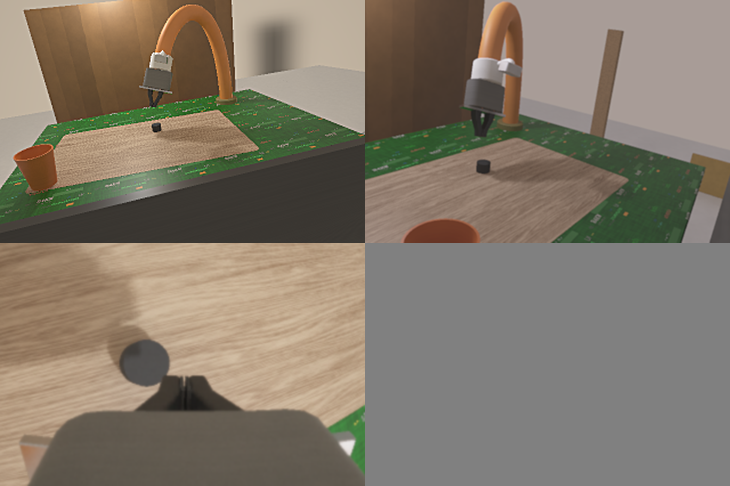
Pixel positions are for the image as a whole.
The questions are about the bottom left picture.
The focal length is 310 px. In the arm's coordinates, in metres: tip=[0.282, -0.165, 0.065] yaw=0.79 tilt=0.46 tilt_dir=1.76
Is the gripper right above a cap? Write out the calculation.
Cap: at (144, 362)
Spot straight below the gripper: (147, 384)
Gap right in the picture ≈ -0.008 m
Gap up in the picture ≈ 0.016 m
Picture right, in the arm's axes = (cos(yaw), sin(yaw)) = (cos(0.79), sin(0.79)) = (0.704, 0.710)
Picture up, in the arm's axes = (-sin(yaw), cos(yaw)) = (-0.710, 0.704)
Move = gap right · picture right + gap up · picture up = -0.008 · (0.704, 0.710) + 0.016 · (-0.710, 0.704) = (-0.017, 0.006) m
Goal = tip + move = (0.282, -0.165) + (-0.017, 0.006) = (0.265, -0.159) m
Length of the move = √((-0.017)² + 0.006²) = 0.018 m
Lined up (within 0.02 m)? 0.018 < 0.02, so yes
